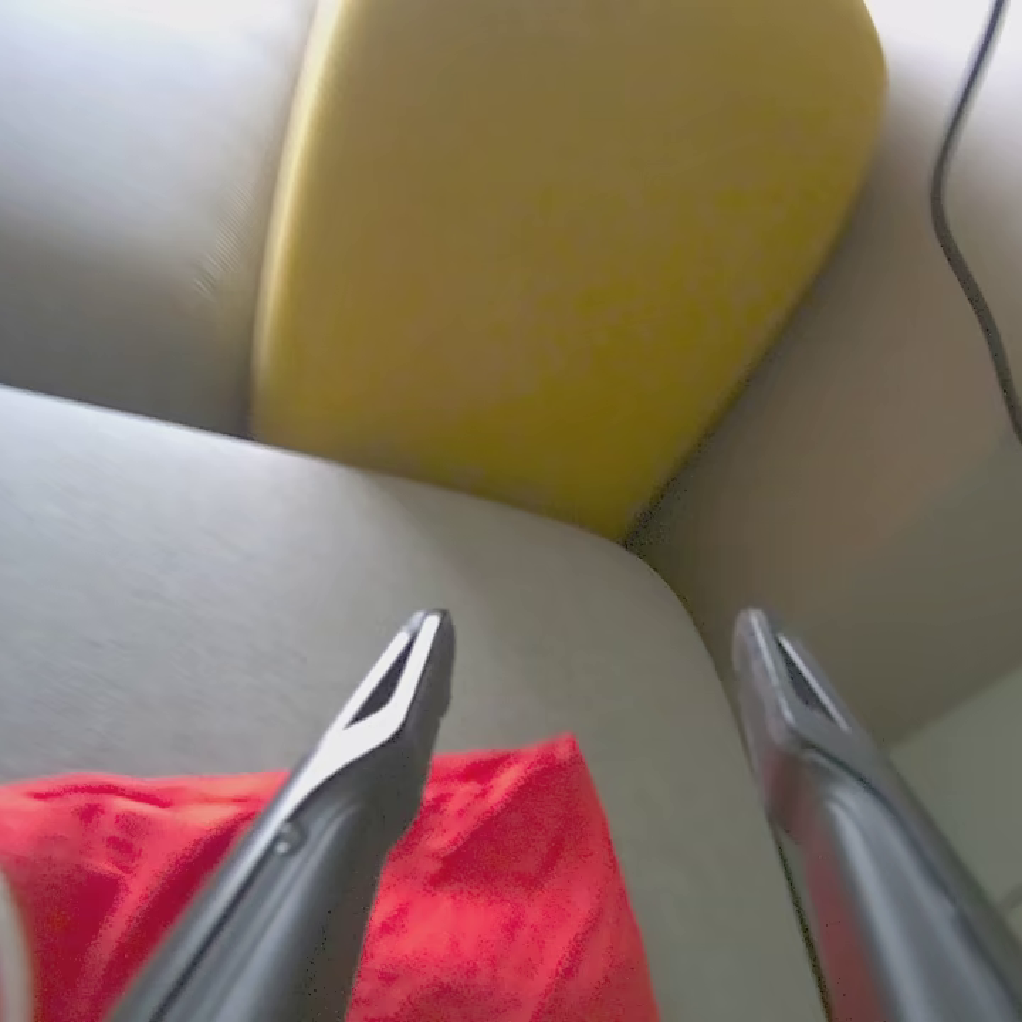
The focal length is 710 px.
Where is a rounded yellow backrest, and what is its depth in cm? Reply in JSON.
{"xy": [575, 161], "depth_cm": 35.2}
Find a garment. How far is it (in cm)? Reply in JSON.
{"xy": [64, 863], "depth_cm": 18.9}
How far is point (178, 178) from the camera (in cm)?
56.5
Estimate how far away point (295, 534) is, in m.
0.35
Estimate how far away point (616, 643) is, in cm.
41.3
